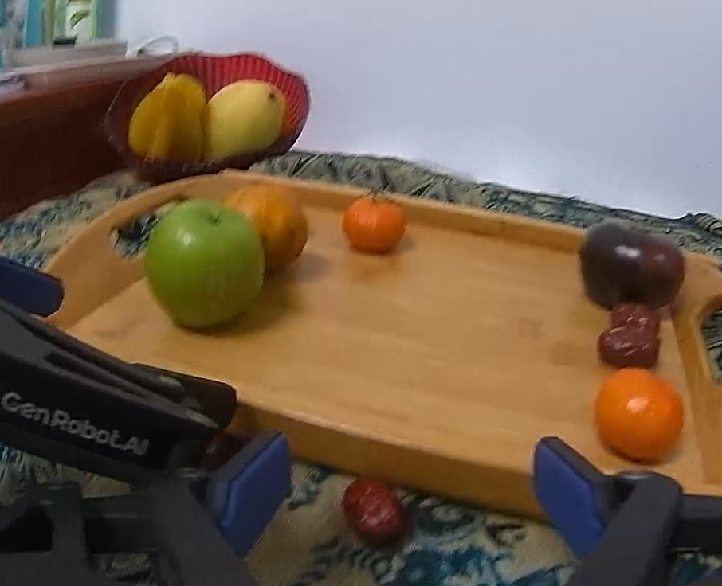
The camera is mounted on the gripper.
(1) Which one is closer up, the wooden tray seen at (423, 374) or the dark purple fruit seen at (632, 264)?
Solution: wooden tray
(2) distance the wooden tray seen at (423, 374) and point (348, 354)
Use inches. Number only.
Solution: 1.5
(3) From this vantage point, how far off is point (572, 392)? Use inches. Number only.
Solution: 10.0
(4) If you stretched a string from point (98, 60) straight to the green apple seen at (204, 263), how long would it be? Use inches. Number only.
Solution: 20.0
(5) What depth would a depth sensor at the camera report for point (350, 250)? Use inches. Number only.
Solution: 15.2
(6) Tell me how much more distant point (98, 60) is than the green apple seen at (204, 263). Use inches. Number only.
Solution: 14.1
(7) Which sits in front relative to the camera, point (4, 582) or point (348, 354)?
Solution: point (4, 582)
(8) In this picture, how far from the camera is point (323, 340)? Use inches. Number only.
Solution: 11.3
